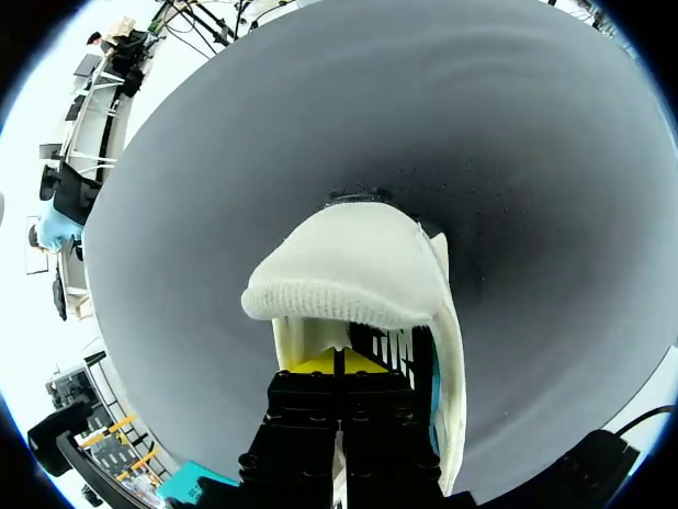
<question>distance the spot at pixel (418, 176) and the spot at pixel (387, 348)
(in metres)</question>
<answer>Roughly 0.110 m.</answer>
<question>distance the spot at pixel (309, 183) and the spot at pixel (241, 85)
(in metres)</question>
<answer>Roughly 0.146 m.</answer>
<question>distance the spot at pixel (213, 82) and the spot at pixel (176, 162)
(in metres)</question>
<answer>Roughly 0.105 m.</answer>
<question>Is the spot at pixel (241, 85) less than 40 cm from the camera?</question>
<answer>Yes.</answer>
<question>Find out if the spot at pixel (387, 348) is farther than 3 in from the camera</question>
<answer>Yes.</answer>
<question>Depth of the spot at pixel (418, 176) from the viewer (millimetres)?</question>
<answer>The depth is 143 mm.</answer>
